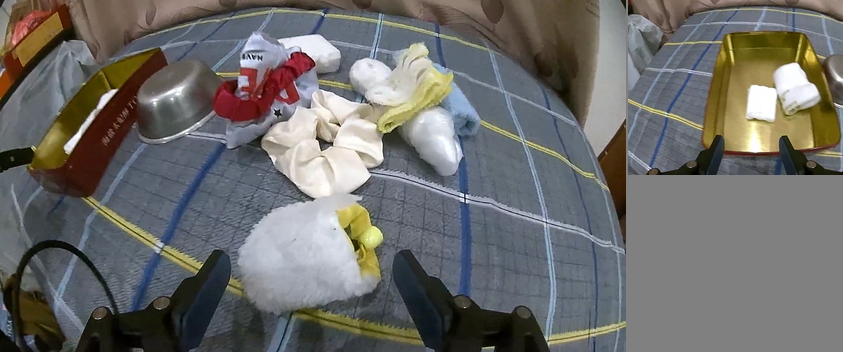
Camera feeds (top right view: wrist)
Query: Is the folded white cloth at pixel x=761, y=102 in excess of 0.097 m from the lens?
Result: yes
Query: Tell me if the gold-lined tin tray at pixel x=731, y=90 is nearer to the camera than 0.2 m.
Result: no
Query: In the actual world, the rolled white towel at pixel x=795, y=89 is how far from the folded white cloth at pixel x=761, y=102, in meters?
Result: 0.056
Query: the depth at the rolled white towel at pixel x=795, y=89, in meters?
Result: 0.187
